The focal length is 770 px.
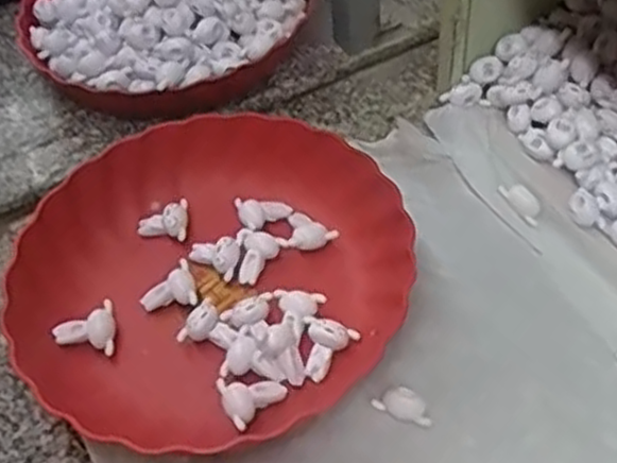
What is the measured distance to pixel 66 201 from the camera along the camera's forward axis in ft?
1.722

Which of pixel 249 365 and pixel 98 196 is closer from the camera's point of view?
pixel 249 365

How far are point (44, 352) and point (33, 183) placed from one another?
168mm

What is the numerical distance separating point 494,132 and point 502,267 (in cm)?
10.8

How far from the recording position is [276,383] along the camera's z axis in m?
0.454

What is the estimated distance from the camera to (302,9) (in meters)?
0.633

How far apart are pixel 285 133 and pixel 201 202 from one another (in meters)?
0.078

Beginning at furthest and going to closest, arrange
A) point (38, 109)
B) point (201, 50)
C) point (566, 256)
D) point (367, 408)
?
point (38, 109), point (201, 50), point (566, 256), point (367, 408)

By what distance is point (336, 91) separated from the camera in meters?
0.635

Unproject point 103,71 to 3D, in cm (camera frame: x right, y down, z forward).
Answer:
(-15.6, -12.2, 58.1)

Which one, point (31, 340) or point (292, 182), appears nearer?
point (31, 340)

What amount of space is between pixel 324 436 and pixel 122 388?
12.8cm

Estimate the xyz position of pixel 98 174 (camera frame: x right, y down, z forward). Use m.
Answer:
(-0.148, -0.040, 0.538)

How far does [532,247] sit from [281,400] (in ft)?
0.629

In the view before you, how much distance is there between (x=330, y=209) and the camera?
0.529m

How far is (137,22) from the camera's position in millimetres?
581

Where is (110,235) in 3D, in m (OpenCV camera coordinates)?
(-0.136, 0.002, 0.530)

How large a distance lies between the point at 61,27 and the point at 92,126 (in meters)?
0.094

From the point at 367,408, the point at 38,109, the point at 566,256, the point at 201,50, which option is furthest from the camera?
the point at 38,109

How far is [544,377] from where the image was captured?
1.494 feet

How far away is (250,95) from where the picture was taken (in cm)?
62.1

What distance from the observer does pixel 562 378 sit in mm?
454

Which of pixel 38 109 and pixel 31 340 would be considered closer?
pixel 31 340
